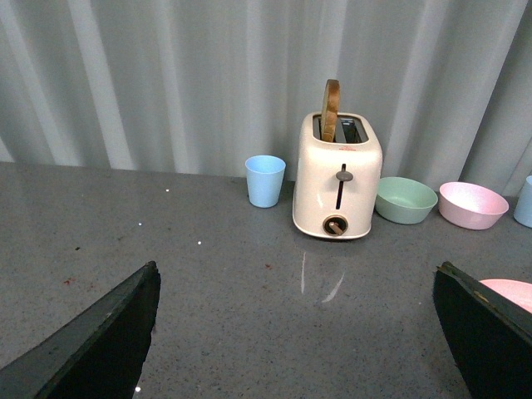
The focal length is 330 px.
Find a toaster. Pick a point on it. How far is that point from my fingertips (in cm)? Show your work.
Where the fingertips would meet: at (294, 274), depth ~ 10.2 cm
Toaster: at (338, 172), depth ~ 47.9 cm
Forward = object depth - fingertip depth = 47.9 - 10.2 = 37.7 cm
Right of the fingertips ~ 9.6 cm
Down from the fingertips ~ -6.7 cm
Distance = sqrt(forward**2 + right**2 + down**2) = sqrt(37.7**2 + 9.6**2 + (-6.7)**2) = 39.5 cm
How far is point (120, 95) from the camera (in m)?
0.680
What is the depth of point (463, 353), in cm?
8.6
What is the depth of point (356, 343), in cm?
39.9
